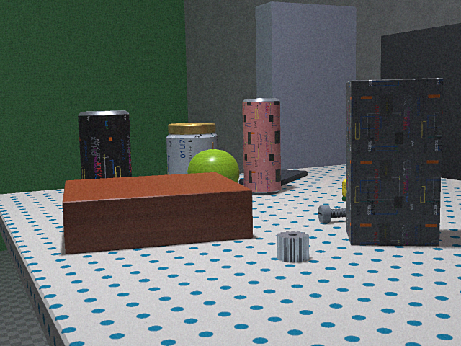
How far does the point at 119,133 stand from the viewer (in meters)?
0.735

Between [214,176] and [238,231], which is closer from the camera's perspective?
[238,231]

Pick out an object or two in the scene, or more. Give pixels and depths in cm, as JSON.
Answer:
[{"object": "gear", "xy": [292, 246], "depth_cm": 46.8}]

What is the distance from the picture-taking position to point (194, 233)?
21.11 inches

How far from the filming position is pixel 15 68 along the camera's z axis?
3551 millimetres

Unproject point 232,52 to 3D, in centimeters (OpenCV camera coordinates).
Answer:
(1.3, -86.7, 413.9)

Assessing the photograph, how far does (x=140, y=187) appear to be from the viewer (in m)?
0.575

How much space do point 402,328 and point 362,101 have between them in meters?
0.228

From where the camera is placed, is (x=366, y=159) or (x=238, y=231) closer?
(x=366, y=159)

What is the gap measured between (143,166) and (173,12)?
1200mm

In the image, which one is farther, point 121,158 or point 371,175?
point 121,158

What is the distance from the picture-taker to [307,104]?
7.044 feet

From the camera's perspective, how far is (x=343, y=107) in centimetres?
222.2

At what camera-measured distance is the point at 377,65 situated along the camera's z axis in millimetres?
3317

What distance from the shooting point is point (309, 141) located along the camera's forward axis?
2.168m

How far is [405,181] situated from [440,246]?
2.59 inches

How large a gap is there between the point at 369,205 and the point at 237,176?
0.291 meters

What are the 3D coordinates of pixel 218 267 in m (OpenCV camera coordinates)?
(-0.010, 0.075, 0.460)
